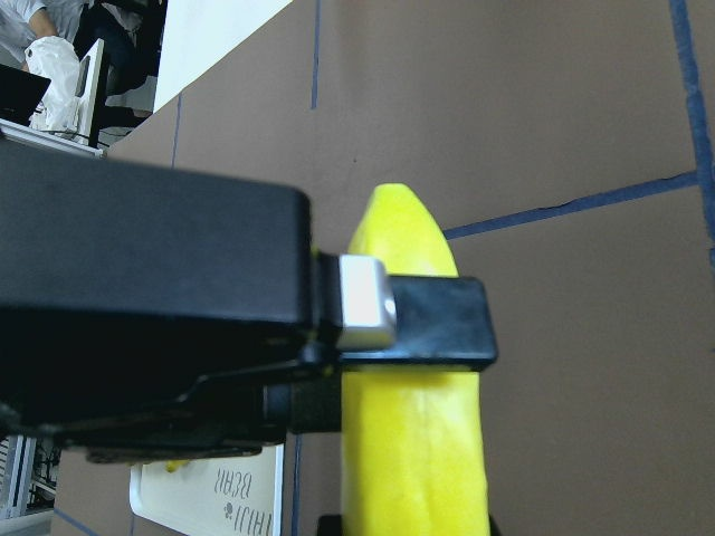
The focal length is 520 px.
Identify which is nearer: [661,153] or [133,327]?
[133,327]

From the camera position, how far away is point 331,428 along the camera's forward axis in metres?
0.147

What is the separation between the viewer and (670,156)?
344 mm

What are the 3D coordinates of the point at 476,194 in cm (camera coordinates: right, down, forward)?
(10.2, -6.2, 45.0)

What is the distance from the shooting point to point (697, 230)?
0.325m

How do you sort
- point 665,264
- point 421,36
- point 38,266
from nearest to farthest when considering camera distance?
point 38,266 → point 665,264 → point 421,36

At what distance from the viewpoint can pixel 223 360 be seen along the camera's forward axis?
0.297 feet

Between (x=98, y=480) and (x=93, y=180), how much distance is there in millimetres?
1018

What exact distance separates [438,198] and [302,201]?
40.1 centimetres

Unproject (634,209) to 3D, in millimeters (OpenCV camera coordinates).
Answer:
(189, -39, 354)

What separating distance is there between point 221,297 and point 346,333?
27mm

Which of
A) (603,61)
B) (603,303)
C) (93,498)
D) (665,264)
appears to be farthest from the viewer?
(93,498)

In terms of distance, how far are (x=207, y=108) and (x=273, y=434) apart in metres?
0.824

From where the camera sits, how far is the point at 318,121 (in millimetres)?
638

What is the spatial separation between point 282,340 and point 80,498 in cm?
109.6

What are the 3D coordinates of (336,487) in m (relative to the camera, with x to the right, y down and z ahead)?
(-0.022, 0.216, 0.504)

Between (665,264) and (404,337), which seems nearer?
(404,337)

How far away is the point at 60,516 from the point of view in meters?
1.020

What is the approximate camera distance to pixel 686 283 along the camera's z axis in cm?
32.4

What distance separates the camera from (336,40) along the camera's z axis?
25.22 inches

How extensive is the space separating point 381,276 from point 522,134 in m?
0.368

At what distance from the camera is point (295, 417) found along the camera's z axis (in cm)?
14.7

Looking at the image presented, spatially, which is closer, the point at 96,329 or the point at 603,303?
the point at 96,329
